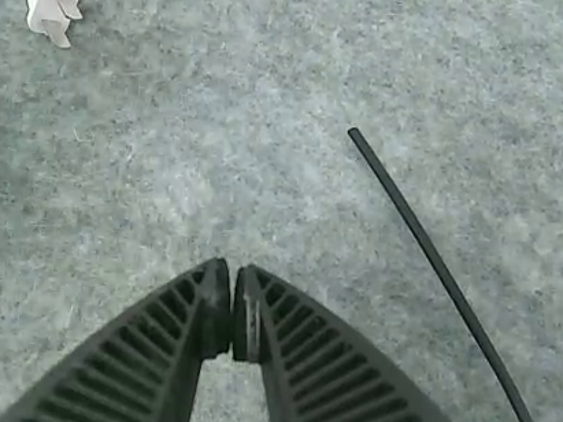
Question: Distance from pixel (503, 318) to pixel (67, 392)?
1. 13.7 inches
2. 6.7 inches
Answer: 2. 6.7 inches

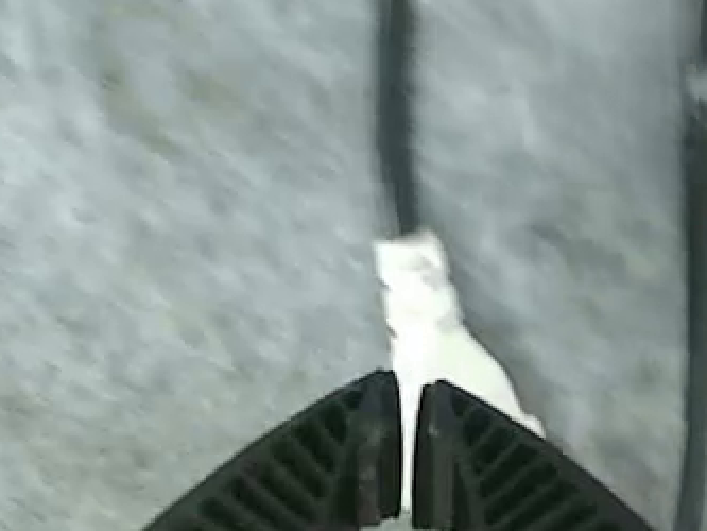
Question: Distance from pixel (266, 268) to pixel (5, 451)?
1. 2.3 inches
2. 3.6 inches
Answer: 1. 2.3 inches

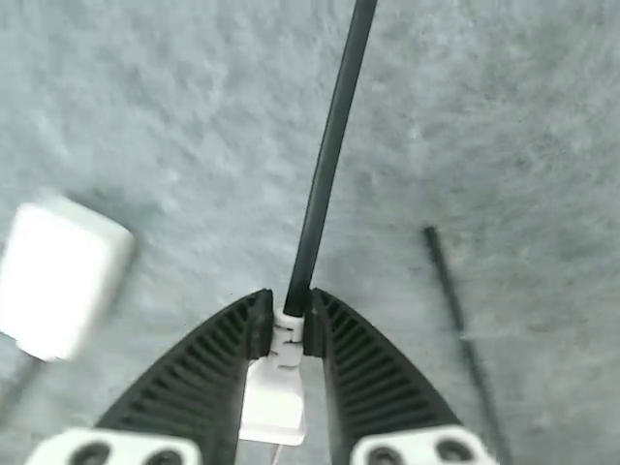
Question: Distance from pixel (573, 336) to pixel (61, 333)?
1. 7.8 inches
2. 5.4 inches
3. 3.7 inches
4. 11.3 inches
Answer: 1. 7.8 inches

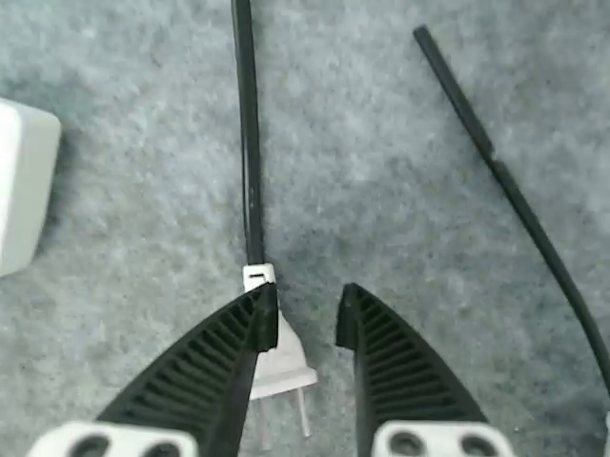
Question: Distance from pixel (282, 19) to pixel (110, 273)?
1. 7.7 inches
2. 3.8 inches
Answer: 2. 3.8 inches

